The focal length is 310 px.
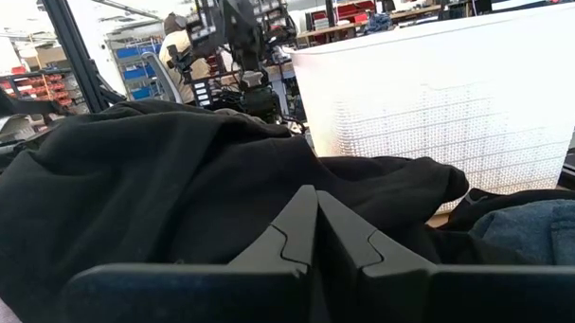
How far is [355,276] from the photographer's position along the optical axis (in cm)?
6.1

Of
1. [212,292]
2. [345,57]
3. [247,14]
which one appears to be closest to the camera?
[212,292]

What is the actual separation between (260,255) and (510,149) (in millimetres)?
420

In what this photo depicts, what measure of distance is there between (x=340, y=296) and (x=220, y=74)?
98.85 inches

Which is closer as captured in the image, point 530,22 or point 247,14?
point 530,22

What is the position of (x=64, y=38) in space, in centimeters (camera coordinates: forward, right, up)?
(64.8, -48.2, 26.7)

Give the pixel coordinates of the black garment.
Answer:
(143, 188)

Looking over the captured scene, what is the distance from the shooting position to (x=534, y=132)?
14.50 inches

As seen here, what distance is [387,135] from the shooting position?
34.6 cm

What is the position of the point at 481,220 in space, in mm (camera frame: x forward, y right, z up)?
(250, 158, -48)

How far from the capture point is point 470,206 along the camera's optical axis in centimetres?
30.3

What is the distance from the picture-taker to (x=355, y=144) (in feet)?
1.14

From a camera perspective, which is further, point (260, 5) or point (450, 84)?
point (260, 5)

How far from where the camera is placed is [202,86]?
2417 millimetres

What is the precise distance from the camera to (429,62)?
31.5 centimetres

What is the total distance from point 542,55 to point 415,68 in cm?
14.3

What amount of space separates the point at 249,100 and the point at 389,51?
47.2 cm

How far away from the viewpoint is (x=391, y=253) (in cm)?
6.2
